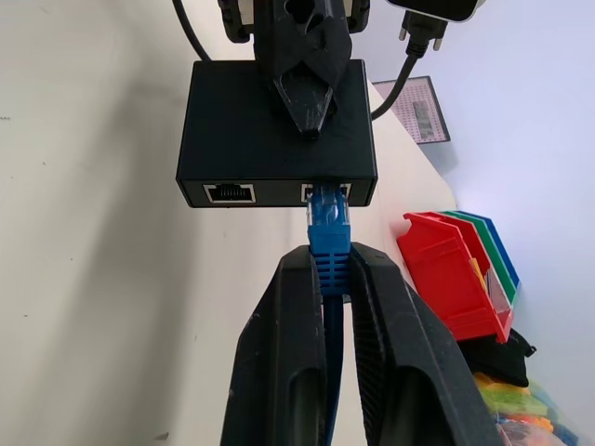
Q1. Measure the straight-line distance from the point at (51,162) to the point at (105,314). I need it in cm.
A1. around 7.4cm

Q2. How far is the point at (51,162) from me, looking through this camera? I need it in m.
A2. around 0.165m

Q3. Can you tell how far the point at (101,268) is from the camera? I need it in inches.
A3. around 6.4in

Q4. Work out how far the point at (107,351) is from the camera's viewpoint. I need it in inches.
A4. around 5.8in

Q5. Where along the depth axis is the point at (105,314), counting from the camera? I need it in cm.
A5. around 15.4cm

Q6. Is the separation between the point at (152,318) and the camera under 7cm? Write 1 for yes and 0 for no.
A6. 0

